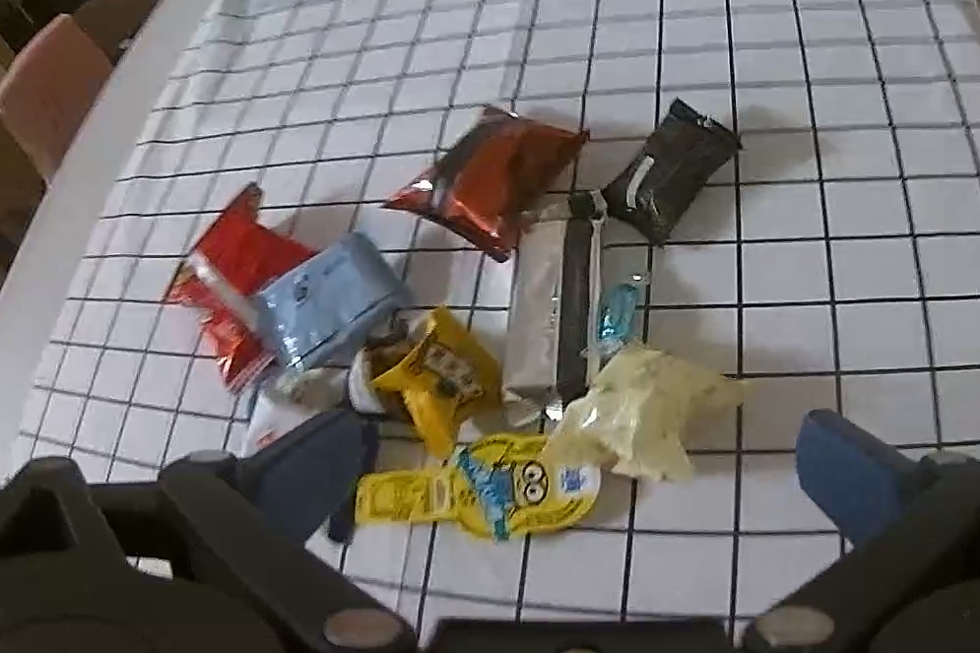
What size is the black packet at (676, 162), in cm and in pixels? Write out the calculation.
Real size ≈ 7.1 cm
Edges: (629, 223), (711, 119)
Size in the image = √((711 − 629)² + (223 − 119)²) = 132 px
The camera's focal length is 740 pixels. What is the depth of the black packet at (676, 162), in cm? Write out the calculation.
Depth = focal length × real size ÷ size in the image = 740 × 7.1 ÷ 132 = 39.8 cm
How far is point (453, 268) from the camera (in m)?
0.411
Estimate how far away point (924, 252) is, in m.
0.352
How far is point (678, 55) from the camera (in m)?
0.469
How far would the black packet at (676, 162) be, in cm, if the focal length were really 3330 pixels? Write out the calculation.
Depth = focal length × real size ÷ size in the image = 3330 × 7.1 ÷ 132 = 179.1 cm
